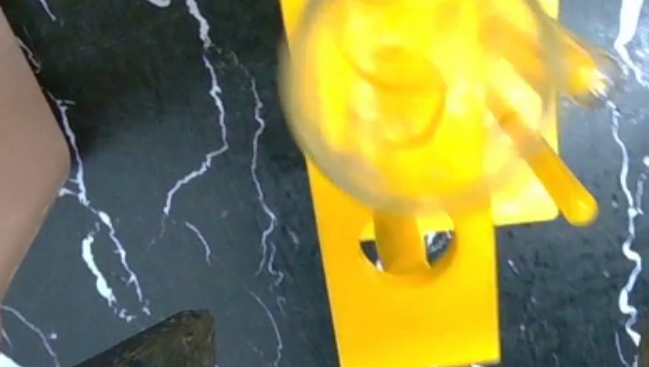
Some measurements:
> Find the depth of the yellow slotted tube rack at (424,286). (in inches) Round it. Format: JSON
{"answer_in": 6}
> Along the viewing direction, how far away is the point at (179,29)? (in inches) Round it. Format: JSON
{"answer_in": 9}
> How far from the point at (287,324) is the yellow slotted tube rack at (424,286)? (in inches) Round it. Format: JSON
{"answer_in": 5}
> Work out how far the point at (504,241) is from the camera's viewpoint. (in inches) Round it. Format: JSON
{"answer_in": 10}
> Say the depth of the point at (287,324). (in inches) Round it. Format: JSON
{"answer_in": 11}
> camera to the point at (114,201) distance pls
(in inches) Round it. Format: JSON
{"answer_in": 10}
> If I drew a straight line from the point at (571,364) to the point at (92,39), how long would it be? (in inches) Round it. Format: JSON
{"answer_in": 8}
> How much distance separates the camera from the point at (536,352)? (in inches) Round it. Format: JSON
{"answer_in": 11}
